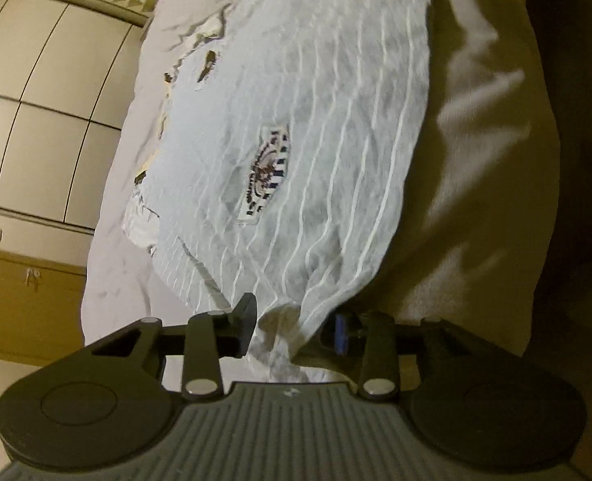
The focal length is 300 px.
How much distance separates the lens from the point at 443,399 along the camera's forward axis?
2.12 inches

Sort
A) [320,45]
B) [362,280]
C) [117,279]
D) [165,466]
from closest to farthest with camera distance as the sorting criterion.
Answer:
[165,466], [362,280], [320,45], [117,279]

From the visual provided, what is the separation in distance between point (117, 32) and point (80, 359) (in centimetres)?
220.2

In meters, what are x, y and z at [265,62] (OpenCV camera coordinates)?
(-0.027, -0.156, 0.236)

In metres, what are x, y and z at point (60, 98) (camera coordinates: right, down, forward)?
(-1.457, -0.871, 1.314)

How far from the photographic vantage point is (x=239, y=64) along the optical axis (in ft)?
0.923

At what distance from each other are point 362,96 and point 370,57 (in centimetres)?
2.9

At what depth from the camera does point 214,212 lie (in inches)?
9.33

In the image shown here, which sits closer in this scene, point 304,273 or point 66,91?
point 304,273

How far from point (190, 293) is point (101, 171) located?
1894 mm

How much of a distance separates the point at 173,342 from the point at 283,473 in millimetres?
64

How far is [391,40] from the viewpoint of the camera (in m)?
0.141

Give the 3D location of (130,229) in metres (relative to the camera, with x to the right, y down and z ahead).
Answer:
(-0.325, -0.021, 0.537)

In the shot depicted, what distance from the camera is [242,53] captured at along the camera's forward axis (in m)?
0.282

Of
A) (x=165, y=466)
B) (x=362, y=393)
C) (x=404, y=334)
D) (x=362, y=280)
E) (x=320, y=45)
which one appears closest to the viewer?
(x=165, y=466)

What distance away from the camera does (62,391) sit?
49 mm

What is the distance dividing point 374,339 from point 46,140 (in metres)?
2.087

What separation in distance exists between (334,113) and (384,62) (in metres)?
0.042

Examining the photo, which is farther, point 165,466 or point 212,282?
point 212,282

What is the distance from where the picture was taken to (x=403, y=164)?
0.432ft

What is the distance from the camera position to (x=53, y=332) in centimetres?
171.0

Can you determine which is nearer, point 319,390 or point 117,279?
point 319,390

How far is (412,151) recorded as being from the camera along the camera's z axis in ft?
0.425
